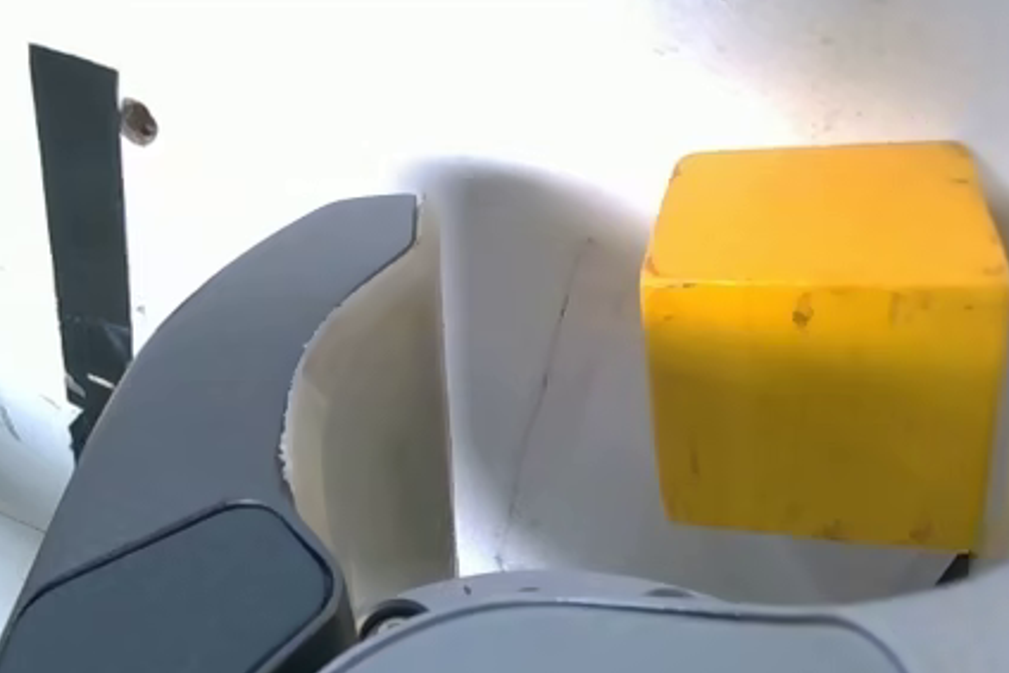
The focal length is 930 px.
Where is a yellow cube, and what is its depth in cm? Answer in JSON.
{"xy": [829, 281], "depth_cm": 10.4}
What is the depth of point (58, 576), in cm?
7.1
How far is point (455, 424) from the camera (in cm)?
19.1
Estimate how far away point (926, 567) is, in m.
0.17
